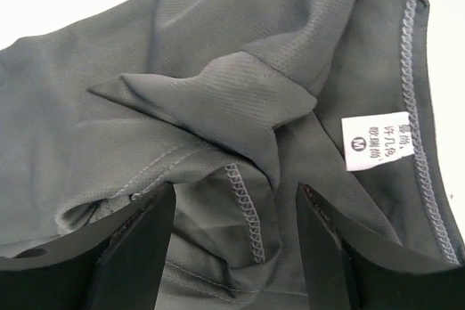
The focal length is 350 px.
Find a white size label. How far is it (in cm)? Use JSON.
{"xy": [371, 142], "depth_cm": 16.3}
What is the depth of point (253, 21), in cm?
12.8
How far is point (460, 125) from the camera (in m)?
0.15
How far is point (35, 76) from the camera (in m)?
0.19
